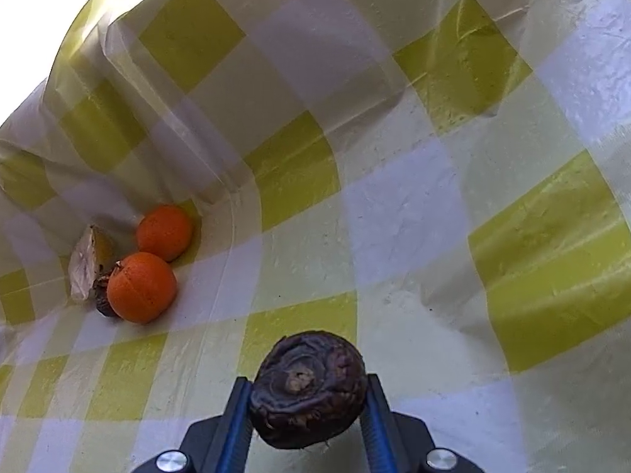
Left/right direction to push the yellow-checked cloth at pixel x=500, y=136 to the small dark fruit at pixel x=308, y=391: left.
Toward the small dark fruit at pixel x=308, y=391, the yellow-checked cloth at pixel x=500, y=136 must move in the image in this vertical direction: down.
